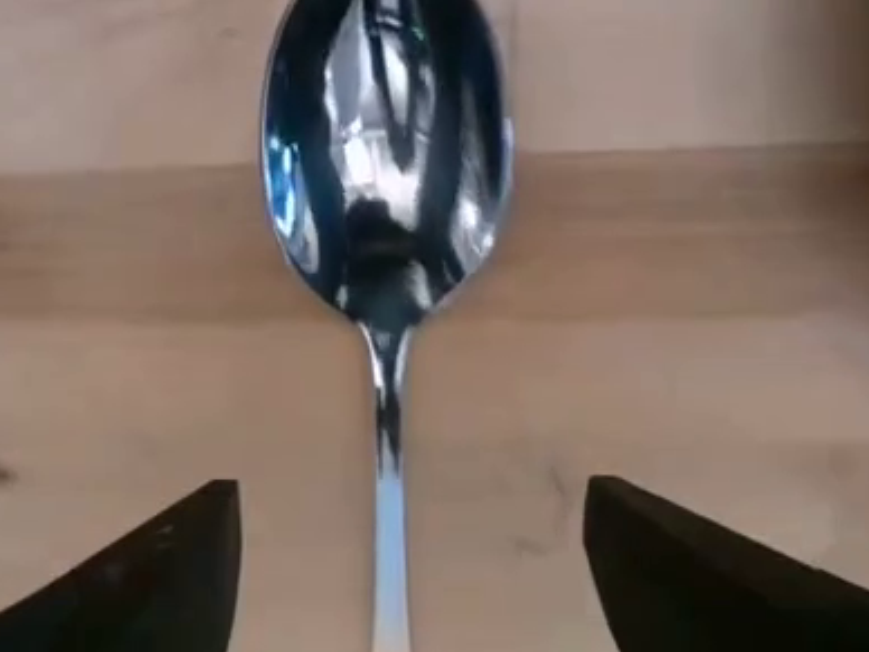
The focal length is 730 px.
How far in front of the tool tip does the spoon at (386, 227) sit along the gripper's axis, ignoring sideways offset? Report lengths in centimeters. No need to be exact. About 2 cm along the axis.
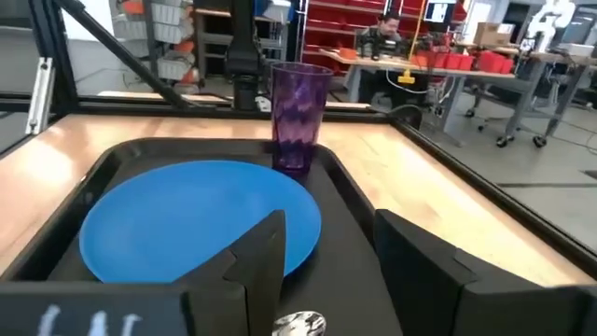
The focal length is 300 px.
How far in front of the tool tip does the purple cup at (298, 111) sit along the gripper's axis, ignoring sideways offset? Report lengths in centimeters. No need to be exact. About 32 cm along the axis.
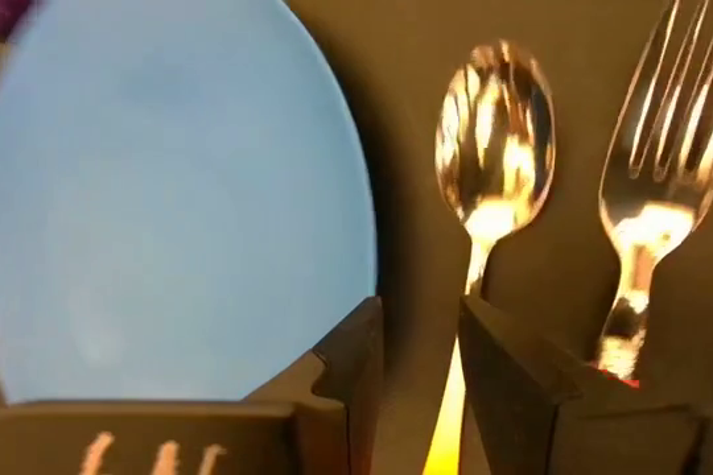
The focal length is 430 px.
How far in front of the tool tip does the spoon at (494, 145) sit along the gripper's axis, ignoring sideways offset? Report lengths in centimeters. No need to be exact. About 4 cm along the axis.
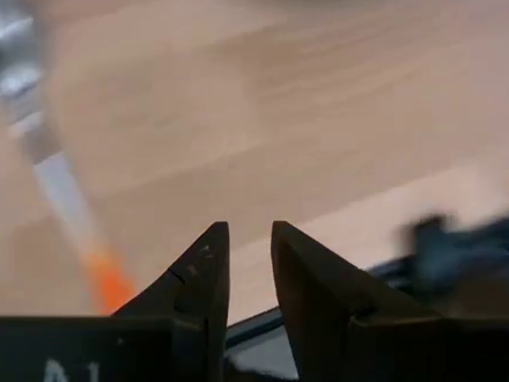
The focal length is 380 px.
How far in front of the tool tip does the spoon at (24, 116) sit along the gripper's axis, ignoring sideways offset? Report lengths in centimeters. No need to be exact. About 5 cm along the axis.
